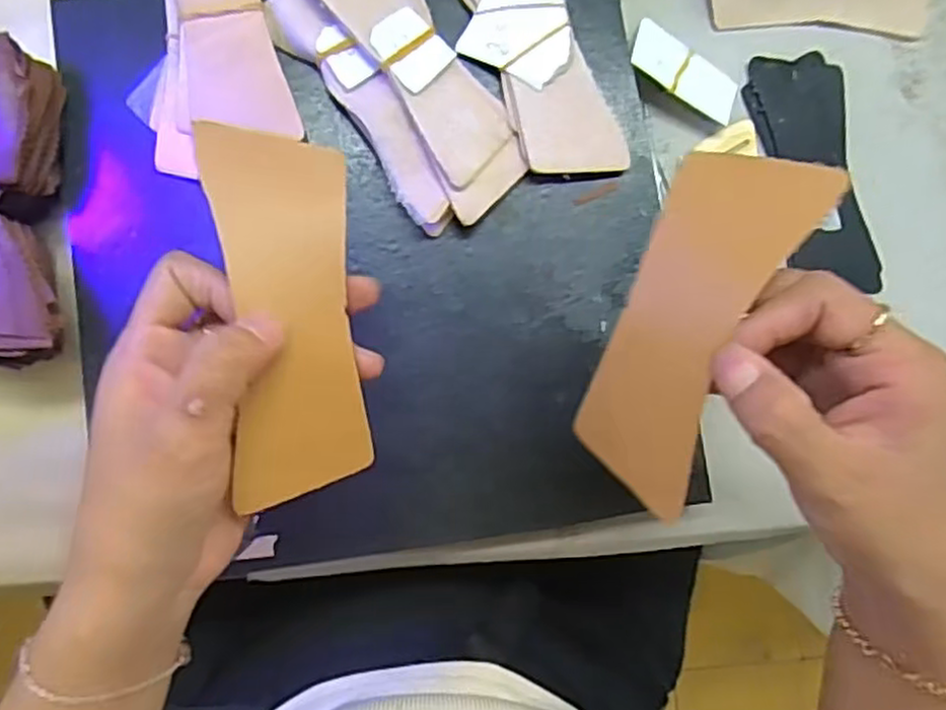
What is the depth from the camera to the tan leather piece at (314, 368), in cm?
26.3
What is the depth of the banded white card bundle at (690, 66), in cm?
41.1
